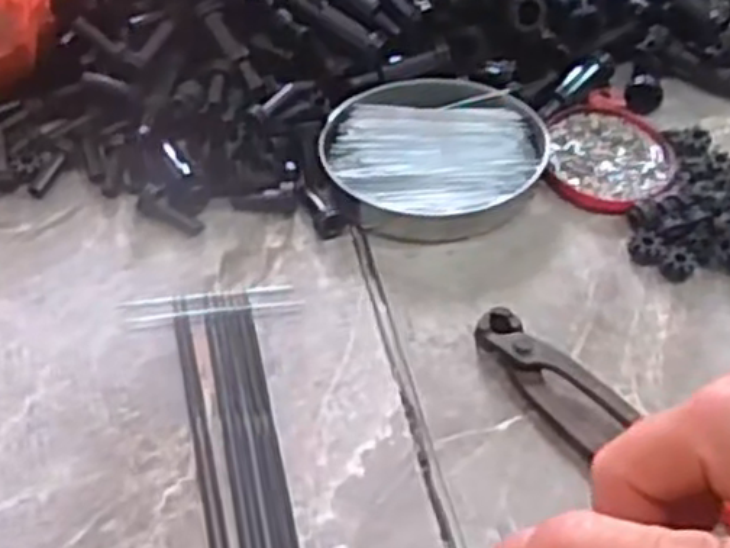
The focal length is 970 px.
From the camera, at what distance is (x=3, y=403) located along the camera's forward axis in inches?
18.52

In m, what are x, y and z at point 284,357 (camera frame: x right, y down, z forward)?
(-0.042, 0.043, 0.501)

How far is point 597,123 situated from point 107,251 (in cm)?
31.2

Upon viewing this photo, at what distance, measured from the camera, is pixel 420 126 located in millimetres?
594

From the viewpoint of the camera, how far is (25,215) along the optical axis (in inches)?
21.55

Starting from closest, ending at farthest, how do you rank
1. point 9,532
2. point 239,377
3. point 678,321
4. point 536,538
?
point 536,538
point 9,532
point 239,377
point 678,321

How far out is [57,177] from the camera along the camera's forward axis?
562 millimetres

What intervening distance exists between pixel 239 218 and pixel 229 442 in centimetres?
14.5

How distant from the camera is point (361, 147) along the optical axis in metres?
0.579

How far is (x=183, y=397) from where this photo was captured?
48.4 centimetres

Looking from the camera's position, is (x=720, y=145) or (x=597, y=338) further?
(x=720, y=145)

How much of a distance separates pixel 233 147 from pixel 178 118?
0.037 metres

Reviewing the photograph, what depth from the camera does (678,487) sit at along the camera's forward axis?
199 mm

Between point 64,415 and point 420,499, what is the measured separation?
0.584 ft

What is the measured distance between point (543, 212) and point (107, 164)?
260mm

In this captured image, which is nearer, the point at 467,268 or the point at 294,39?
the point at 467,268

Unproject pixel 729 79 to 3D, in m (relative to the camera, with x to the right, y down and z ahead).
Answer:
(0.241, -0.129, 0.654)

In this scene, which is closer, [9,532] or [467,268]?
[9,532]

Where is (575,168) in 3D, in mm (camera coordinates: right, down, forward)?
(128, -64, 598)

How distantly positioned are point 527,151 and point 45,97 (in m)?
0.295

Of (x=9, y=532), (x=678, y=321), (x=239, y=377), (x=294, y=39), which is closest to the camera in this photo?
(x=9, y=532)

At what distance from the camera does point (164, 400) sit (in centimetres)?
48.2

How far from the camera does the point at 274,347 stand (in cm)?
50.4
